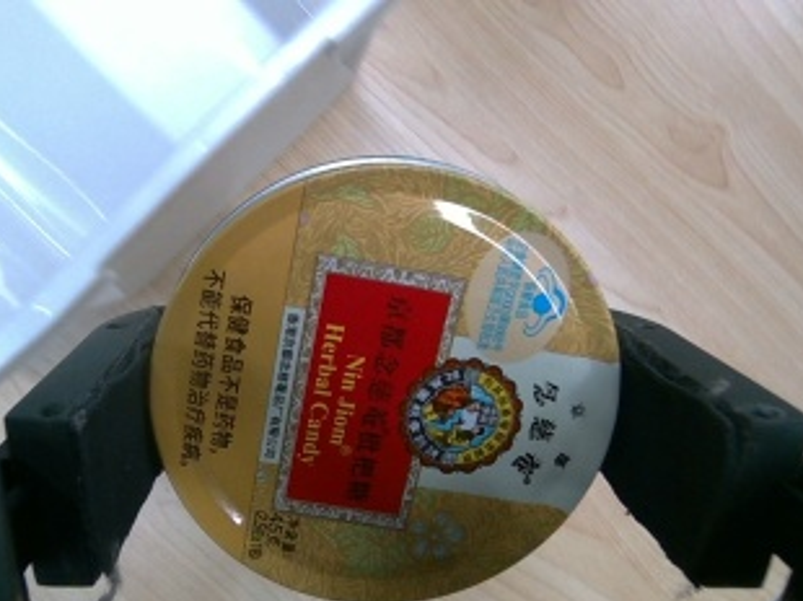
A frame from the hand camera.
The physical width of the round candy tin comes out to 6.6 cm.
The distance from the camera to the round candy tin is 7.9 cm.
